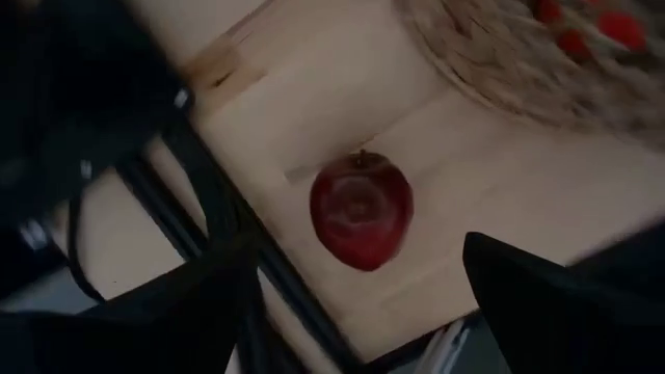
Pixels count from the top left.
true distance the red apple @ x=361, y=209 to the black frame rail @ x=302, y=302 (centimetres): 12.6
grip width for the red apple (centimetres): 9.0
depth order the black frame rail vs the red apple - farther: black frame rail
